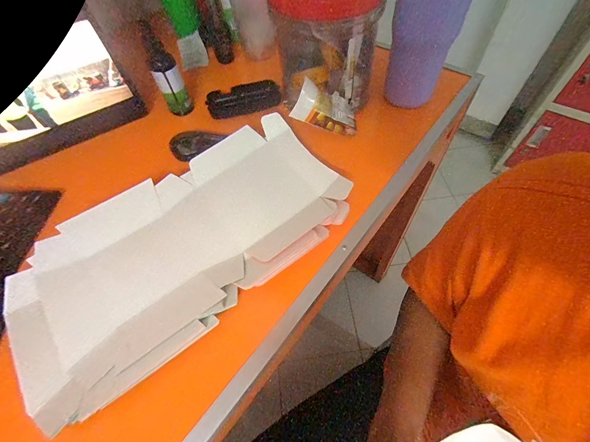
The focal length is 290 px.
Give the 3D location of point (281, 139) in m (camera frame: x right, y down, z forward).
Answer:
(-0.017, -0.106, 0.374)

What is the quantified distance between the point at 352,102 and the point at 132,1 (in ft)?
1.47

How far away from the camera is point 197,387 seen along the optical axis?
334mm

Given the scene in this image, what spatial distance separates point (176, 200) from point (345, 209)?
20.1 cm

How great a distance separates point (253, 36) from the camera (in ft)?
1.66

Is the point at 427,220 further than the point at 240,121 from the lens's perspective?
Yes

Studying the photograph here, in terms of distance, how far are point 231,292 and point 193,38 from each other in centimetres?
51.0

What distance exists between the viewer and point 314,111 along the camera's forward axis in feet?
1.20

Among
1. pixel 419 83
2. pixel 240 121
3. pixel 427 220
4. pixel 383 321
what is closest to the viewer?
pixel 240 121

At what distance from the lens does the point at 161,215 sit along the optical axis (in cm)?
34.4

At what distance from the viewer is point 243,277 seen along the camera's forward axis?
0.955 feet

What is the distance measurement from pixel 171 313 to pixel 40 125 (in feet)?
1.11

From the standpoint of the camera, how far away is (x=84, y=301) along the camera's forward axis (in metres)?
0.30

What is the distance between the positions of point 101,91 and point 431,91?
0.56 meters

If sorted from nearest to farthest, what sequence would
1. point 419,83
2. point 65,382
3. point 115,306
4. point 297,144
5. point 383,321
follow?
1. point 65,382
2. point 115,306
3. point 297,144
4. point 419,83
5. point 383,321

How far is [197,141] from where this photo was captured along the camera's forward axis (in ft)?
1.33

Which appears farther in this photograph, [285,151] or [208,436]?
[285,151]

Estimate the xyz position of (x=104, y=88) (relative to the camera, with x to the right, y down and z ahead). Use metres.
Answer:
(-0.270, -0.188, 0.418)

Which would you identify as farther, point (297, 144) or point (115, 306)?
point (297, 144)

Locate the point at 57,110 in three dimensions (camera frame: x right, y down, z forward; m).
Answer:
(-0.323, -0.152, 0.406)

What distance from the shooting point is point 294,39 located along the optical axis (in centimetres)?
36.8

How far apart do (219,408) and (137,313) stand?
118 mm

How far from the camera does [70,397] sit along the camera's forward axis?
24.7 cm
